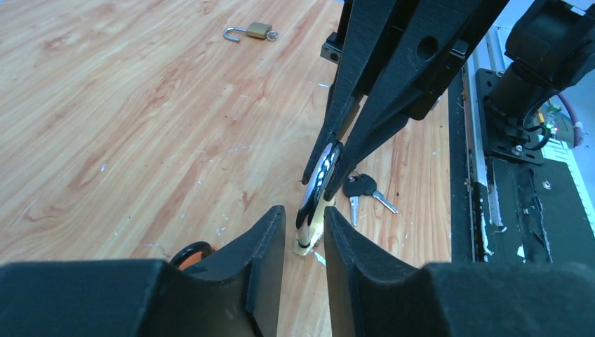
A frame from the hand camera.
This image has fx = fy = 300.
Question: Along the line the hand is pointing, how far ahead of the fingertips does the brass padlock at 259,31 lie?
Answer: 15.8 in.

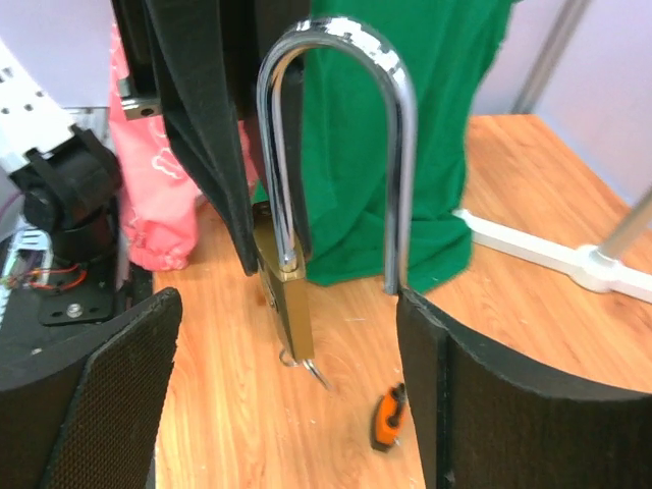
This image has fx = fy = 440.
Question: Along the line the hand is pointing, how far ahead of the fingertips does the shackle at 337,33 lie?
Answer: 0.7 in.

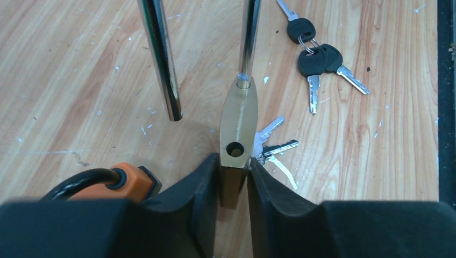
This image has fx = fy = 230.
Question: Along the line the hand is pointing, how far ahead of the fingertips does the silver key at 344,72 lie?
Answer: 3.0 in.

